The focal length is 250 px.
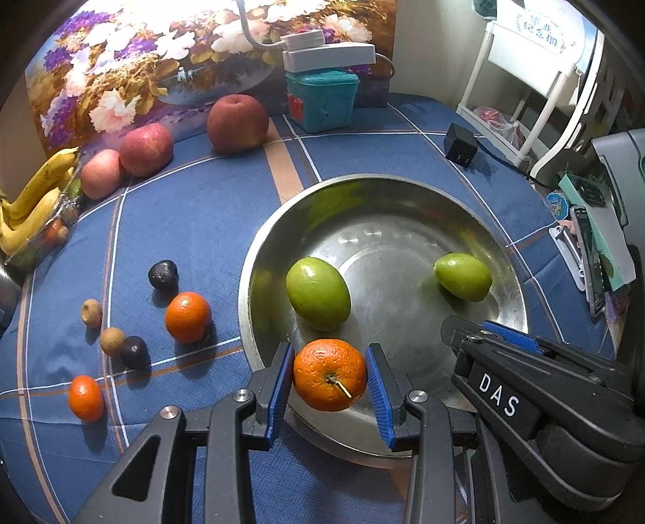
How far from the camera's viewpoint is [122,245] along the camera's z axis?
0.642 ft

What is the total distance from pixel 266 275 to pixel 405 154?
0.251 meters

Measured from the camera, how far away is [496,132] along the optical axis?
14.87 inches

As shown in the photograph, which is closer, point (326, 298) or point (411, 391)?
point (411, 391)

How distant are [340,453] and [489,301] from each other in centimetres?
18.2

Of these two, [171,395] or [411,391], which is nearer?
[411,391]

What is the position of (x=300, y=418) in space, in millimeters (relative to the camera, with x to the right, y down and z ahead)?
(-14, 75, 122)

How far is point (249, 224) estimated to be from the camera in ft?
0.704

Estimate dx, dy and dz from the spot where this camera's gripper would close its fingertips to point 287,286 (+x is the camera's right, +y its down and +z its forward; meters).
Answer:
(-0.026, -0.033, 0.033)

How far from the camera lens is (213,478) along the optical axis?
4.1cm

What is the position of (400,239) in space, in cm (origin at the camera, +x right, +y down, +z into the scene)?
(6.9, -4.1, 22.1)

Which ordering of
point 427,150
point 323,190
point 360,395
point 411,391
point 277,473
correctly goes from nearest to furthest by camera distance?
point 411,391
point 360,395
point 277,473
point 323,190
point 427,150

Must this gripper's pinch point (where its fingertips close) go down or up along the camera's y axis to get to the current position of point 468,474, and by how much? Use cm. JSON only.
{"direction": "down", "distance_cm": 2.6}

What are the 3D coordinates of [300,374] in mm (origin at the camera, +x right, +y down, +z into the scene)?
(-12, 41, 106)

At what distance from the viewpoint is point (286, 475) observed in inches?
5.14

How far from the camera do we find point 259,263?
166 millimetres

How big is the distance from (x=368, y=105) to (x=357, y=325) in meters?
0.380

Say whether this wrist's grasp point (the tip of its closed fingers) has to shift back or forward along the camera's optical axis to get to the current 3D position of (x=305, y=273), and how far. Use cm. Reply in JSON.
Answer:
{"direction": "forward", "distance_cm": 2.9}

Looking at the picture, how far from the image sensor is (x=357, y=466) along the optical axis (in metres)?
0.137

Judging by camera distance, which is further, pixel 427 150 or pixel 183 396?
pixel 427 150

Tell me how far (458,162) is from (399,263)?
21.7cm

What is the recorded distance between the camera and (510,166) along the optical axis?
1.049 ft

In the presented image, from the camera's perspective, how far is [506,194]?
11.10 inches

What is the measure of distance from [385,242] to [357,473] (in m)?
0.192

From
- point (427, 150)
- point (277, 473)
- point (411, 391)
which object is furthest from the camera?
point (427, 150)

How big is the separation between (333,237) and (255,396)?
161mm

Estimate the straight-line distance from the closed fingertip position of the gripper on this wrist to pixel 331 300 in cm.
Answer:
3.5
